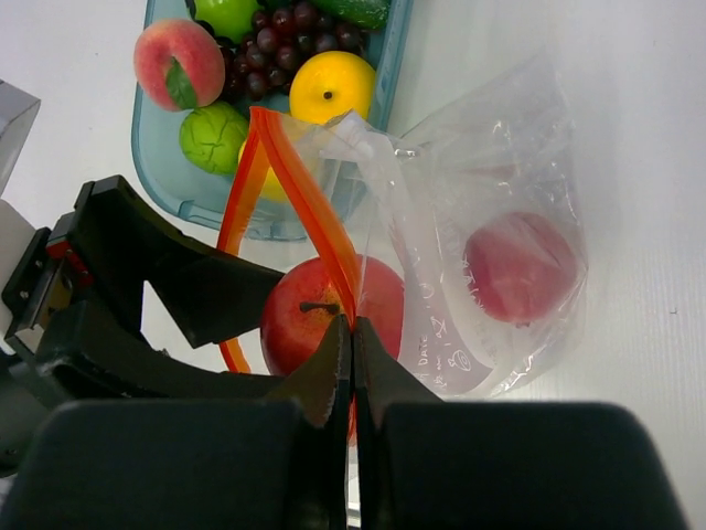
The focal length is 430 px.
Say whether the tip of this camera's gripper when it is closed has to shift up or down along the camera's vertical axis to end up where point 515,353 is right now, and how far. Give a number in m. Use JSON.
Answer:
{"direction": "down", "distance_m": 0.045}

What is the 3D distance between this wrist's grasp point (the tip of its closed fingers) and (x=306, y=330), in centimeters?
4.5

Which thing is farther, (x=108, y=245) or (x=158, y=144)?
(x=158, y=144)

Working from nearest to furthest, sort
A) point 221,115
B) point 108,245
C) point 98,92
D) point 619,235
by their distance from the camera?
point 108,245, point 619,235, point 221,115, point 98,92

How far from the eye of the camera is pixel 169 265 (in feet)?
0.691

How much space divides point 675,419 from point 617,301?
9.5cm

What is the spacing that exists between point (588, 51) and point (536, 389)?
27.3cm

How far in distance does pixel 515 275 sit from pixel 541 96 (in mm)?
158

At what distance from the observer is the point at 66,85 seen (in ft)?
1.858

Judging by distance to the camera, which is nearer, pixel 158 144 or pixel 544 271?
pixel 544 271

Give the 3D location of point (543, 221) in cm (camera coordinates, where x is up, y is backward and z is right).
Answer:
(3.7, -33.0, 14.3)

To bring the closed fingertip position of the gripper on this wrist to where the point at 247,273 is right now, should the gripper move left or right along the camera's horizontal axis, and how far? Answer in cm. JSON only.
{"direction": "left", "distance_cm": 5.5}

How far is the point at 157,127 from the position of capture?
0.413m

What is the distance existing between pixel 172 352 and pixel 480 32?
0.462 m

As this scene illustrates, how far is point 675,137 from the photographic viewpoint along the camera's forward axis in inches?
12.41

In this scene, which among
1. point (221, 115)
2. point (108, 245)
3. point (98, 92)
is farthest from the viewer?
point (98, 92)

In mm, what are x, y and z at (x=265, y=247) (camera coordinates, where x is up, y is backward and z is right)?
(21, -415, -88)

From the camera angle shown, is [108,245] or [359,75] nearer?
[108,245]

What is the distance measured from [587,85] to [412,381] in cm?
34.3

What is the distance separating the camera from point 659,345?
12.71 inches

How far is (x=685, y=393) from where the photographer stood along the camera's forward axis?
12.49 inches

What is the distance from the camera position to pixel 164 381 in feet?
0.405

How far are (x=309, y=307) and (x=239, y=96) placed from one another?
323 mm

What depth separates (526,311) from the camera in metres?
0.309

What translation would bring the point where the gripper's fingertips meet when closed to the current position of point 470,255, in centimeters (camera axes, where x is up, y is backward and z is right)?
(2.9, -15.4, 8.1)

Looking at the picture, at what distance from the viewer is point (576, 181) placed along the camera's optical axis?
34.1cm

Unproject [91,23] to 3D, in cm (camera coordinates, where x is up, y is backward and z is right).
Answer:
(31.4, -54.6, -34.1)
